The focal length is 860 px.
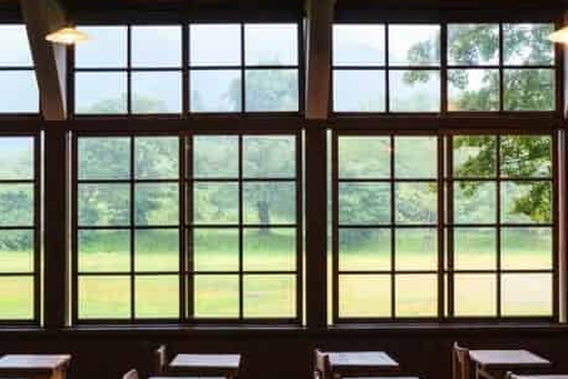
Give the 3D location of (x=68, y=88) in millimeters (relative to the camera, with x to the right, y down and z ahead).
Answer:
(-2115, -990, 8386)

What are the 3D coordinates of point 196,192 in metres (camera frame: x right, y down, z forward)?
(-0.86, 0.03, 8.41)

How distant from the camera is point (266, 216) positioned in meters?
8.40

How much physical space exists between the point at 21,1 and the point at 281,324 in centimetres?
385

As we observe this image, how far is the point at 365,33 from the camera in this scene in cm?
854

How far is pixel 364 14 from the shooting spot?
8458mm

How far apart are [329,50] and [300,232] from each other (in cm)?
177

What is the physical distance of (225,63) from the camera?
8.46 metres

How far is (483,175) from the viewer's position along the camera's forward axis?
850cm

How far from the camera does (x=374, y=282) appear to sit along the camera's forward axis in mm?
8366

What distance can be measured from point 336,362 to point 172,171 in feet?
8.92

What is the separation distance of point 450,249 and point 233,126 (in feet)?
8.03

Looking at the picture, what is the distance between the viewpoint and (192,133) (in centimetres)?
841

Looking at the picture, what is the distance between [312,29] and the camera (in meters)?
7.82

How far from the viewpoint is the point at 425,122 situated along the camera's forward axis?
8.44m

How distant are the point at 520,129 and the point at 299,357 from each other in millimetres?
3115

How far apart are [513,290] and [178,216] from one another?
3376 mm

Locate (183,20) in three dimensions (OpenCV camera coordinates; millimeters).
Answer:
(-992, -1666, 8462)
